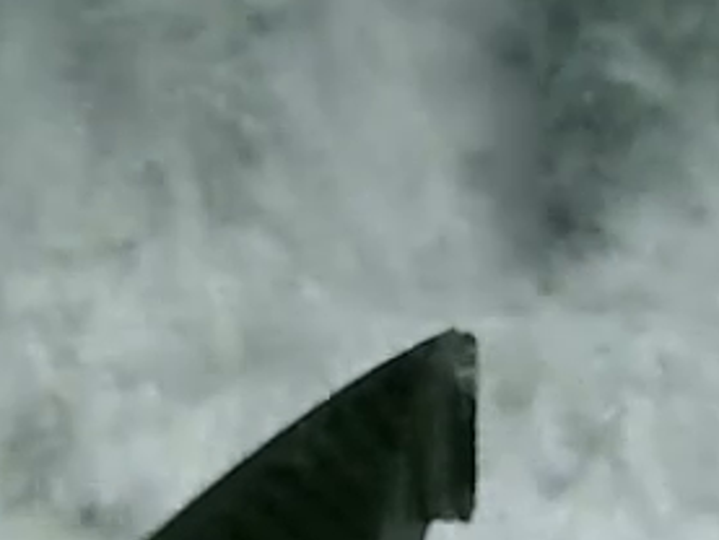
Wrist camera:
| the spot at (94, 349) depth estimate (inches) | 6 |
| the spot at (673, 58) camera distance (inches) | 4 |
| farther one between the spot at (572, 190) and the spot at (320, 530) | spot at (572, 190) |
| the spot at (154, 385) z-depth (inches) | 6 |
| the spot at (22, 453) z-depth (inches) | 6 |
| the spot at (411, 299) depth from viewpoint (inches) | 5 |
